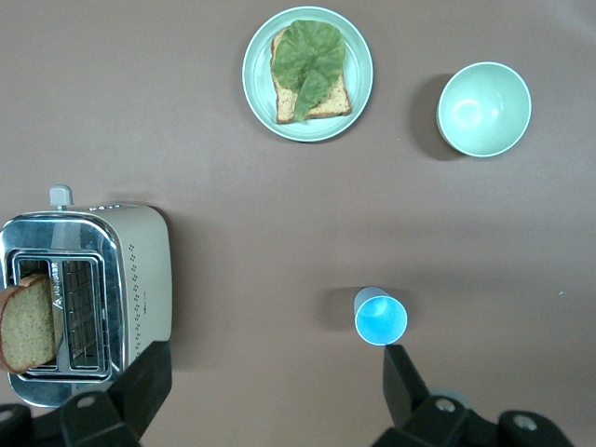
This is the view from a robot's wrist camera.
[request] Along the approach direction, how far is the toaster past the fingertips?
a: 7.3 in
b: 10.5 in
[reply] b
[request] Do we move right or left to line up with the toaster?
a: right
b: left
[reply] b
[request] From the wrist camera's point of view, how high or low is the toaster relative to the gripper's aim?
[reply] Up by 0.3 in.
